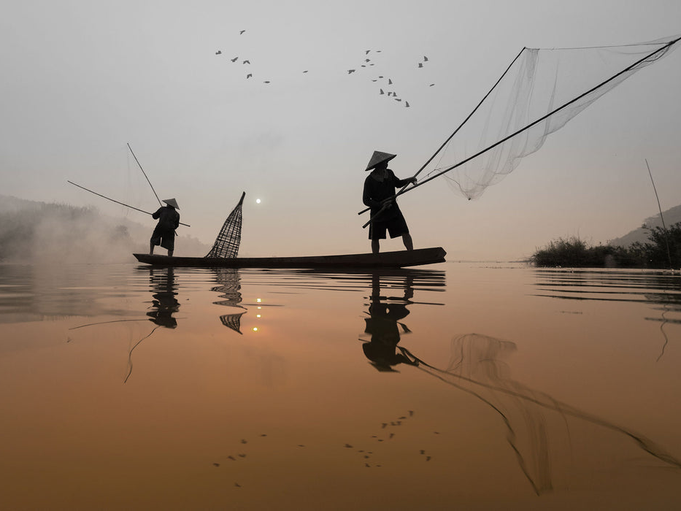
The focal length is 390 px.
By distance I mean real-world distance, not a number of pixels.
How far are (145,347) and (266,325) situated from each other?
64 centimetres

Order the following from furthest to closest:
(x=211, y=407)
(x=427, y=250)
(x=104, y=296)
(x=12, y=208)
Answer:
(x=12, y=208) > (x=427, y=250) > (x=104, y=296) > (x=211, y=407)

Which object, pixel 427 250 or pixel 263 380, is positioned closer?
pixel 263 380

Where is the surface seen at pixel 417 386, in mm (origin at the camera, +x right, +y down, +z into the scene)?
(207, 352, 1046)

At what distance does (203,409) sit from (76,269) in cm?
1287

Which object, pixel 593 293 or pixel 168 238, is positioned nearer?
pixel 593 293

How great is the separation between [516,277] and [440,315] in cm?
498

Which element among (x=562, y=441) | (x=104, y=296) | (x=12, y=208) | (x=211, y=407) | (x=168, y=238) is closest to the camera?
(x=562, y=441)

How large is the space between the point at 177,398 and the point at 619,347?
1550 mm

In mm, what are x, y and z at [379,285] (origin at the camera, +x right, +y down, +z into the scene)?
(442, 343, 4375)

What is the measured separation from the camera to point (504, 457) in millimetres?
683

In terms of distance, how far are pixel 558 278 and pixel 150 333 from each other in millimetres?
6365

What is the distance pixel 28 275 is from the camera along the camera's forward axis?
290 inches

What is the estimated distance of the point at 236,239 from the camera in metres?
13.4

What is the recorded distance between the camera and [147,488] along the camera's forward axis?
58cm

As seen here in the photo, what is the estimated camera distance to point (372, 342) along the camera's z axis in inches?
61.2

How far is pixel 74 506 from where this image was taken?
1.81 feet

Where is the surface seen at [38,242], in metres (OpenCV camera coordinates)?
(-38.03, -1.57, 49.06)

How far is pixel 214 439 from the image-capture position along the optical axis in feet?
2.42

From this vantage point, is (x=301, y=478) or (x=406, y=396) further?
(x=406, y=396)

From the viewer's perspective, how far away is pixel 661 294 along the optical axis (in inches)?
137

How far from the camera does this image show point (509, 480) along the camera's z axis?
24.1 inches

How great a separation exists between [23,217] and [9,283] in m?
64.4
